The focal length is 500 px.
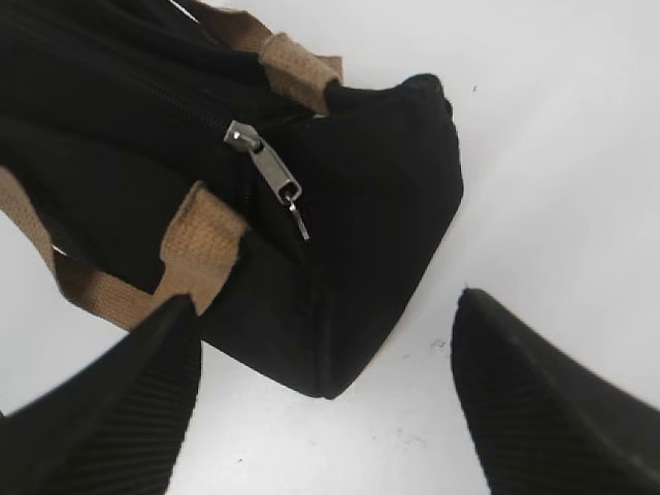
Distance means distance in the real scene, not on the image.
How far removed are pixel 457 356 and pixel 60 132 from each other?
0.16 m

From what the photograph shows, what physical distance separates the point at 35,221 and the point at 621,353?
314 mm

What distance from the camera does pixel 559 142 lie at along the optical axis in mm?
309

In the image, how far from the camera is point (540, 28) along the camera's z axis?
12.61 inches

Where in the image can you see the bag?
[371,186]

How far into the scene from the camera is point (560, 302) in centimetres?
29.8

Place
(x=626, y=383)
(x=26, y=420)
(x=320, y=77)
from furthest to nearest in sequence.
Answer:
(x=626, y=383) > (x=320, y=77) > (x=26, y=420)

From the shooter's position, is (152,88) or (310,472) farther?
(310,472)

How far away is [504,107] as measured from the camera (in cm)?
31.6

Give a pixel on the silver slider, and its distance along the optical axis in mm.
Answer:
(264, 165), 166 mm

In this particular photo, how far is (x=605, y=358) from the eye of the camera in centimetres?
28.9

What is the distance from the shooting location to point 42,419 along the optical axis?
0.07 meters

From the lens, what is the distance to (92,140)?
0.598 ft

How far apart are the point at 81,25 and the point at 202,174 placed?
0.08 m

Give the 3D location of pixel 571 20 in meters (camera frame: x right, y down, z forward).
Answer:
(0.149, -0.130, 0.318)

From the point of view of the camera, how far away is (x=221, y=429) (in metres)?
0.32

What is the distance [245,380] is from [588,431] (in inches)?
10.98

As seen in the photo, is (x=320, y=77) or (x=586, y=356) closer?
(x=320, y=77)

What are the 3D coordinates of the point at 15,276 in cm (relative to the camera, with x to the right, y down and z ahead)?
(-21.8, 3.3, 35.2)
